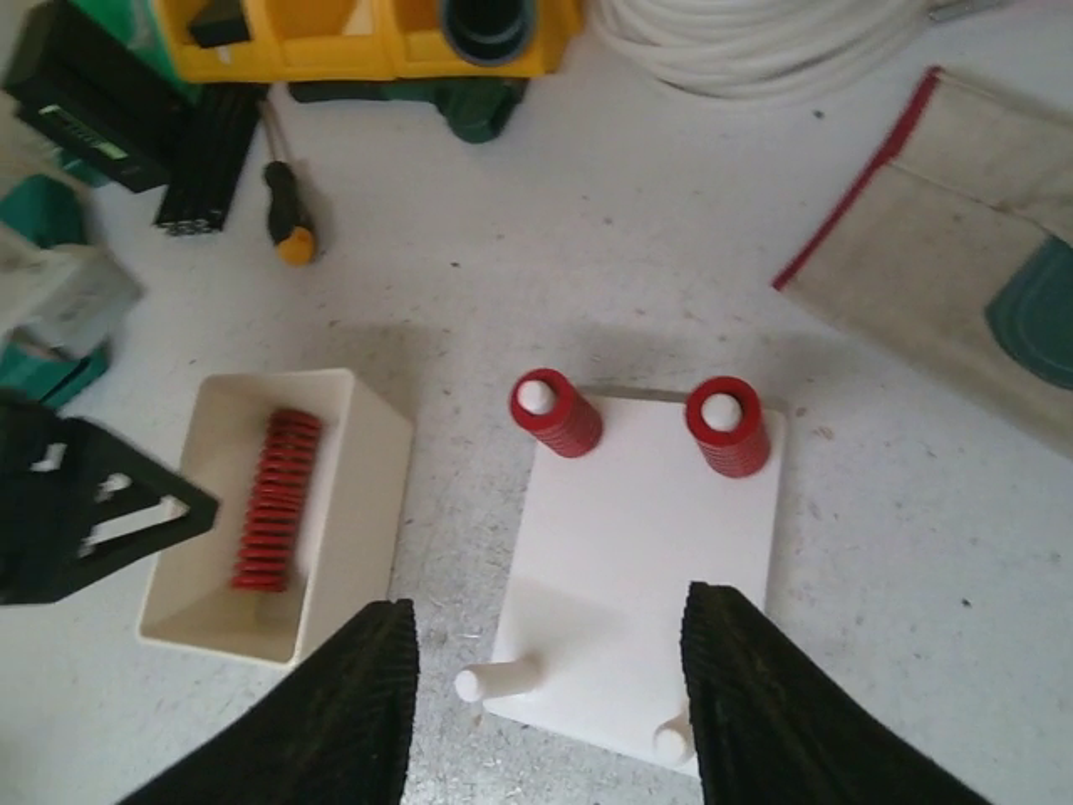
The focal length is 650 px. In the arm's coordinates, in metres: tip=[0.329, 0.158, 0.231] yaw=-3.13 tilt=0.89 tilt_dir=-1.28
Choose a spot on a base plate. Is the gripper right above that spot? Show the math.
Base plate: at (631, 520)
Where the gripper would land: (709, 643)
Offset right in the image: about -0.030 m
Offset up in the image: about 0.055 m
Image right, in the arm's axes = (cos(yaw), sin(yaw)) = (cos(-3.13), sin(-3.13)) = (-1.000, -0.012)
Image up, in the arm's axes = (-sin(yaw), cos(yaw)) = (0.012, -1.000)
Move = offset right * image right + offset up * image up = -0.030 * (-1.000, -0.012) + 0.055 * (0.012, -1.000) = (0.031, -0.055) m
Target = tip + move = (0.329, 0.158) + (0.031, -0.055) = (0.360, 0.103) m
Length of the move = sqrt(0.031^2 + (-0.055)^2) = 0.063 m
Lined up (within 0.02 m)? 0.063 >= 0.02, so no
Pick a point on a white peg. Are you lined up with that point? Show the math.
White peg: at (493, 680)
Where the gripper would land: (709, 643)
Offset right in the image: about -0.075 m
Offset up in the image: about -0.013 m
Image right, in the arm's axes = (cos(yaw), sin(yaw)) = (cos(-3.13), sin(-3.13)) = (-1.000, -0.012)
Image up, in the arm's axes = (-sin(yaw), cos(yaw)) = (0.012, -1.000)
Move = offset right * image right + offset up * image up = -0.075 * (-1.000, -0.012) + (-0.013) * (0.012, -1.000) = (0.075, 0.014) m
Target = tip + move = (0.329, 0.158) + (0.075, 0.014) = (0.404, 0.172) m
Length of the move = sqrt(0.075^2 + 0.014^2) = 0.076 m
Lined up (within 0.02 m)? 0.076 >= 0.02, so no
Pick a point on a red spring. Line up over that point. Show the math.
Red spring: at (277, 498)
Where the gripper would land: (709, 643)
Offset right in the image: about -0.239 m
Offset up in the image: about 0.081 m
Image right, in the arm's axes = (cos(yaw), sin(yaw)) = (cos(-3.13), sin(-3.13)) = (-1.000, -0.012)
Image up, in the arm's axes = (-sin(yaw), cos(yaw)) = (0.012, -1.000)
Move = offset right * image right + offset up * image up = -0.239 * (-1.000, -0.012) + 0.081 * (0.012, -1.000) = (0.240, -0.078) m
Target = tip + move = (0.329, 0.158) + (0.240, -0.078) = (0.569, 0.080) m
Length of the move = sqrt(0.240^2 + (-0.078)^2) = 0.252 m
Lined up before moving (within 0.02 m)? 0.252 >= 0.02, so no
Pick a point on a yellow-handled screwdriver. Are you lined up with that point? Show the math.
Yellow-handled screwdriver: at (292, 230)
Where the gripper would land: (709, 643)
Offset right in the image: about -0.252 m
Offset up in the image: about 0.269 m
Image right, in the arm's axes = (cos(yaw), sin(yaw)) = (cos(-3.13), sin(-3.13)) = (-1.000, -0.012)
Image up, in the arm's axes = (-sin(yaw), cos(yaw)) = (0.012, -1.000)
Move = offset right * image right + offset up * image up = -0.252 * (-1.000, -0.012) + 0.269 * (0.012, -1.000) = (0.255, -0.266) m
Target = tip + move = (0.329, 0.158) + (0.255, -0.266) = (0.584, -0.108) m
Length of the move = sqrt(0.255^2 + (-0.266)^2) = 0.368 m
Lined up (within 0.02 m)? 0.368 >= 0.02, so no
